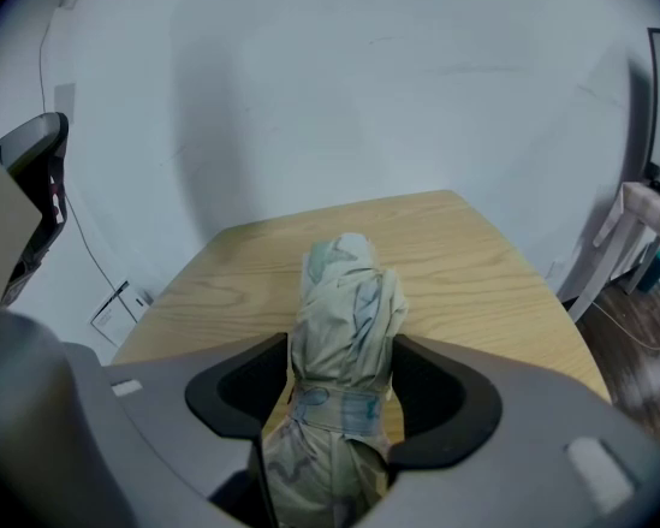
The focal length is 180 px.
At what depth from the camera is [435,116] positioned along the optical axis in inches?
9.29

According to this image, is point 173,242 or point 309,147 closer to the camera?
point 309,147

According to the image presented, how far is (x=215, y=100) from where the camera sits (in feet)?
0.860

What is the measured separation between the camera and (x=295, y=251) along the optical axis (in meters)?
0.296

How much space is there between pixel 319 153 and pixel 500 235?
0.346 metres

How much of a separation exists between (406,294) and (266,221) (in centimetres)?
38.3

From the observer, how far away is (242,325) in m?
0.203

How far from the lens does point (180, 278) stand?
1.123 feet

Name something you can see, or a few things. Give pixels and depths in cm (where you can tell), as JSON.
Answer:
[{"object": "wooden table", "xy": [470, 245], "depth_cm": 19.6}, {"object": "folded pale green patterned umbrella", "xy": [343, 316]}]

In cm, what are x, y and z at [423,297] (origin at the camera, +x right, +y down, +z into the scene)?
(9.4, 3.5, 16.9)

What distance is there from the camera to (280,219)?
16.79 inches

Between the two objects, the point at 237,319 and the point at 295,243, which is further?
the point at 295,243

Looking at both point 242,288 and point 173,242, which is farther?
point 173,242

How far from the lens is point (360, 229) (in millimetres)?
297

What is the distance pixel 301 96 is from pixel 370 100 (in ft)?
0.425

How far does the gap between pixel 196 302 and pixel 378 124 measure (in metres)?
0.443

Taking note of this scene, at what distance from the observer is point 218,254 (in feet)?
1.236

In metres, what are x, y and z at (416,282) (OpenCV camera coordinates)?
(0.094, 0.021, 0.186)
